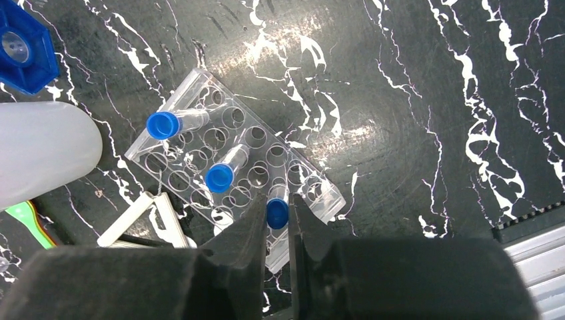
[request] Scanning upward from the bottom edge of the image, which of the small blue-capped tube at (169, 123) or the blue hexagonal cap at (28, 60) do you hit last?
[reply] the blue hexagonal cap
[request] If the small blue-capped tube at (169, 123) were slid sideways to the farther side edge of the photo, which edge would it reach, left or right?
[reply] right
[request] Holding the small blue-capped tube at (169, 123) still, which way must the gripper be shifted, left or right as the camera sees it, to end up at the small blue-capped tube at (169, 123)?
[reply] left
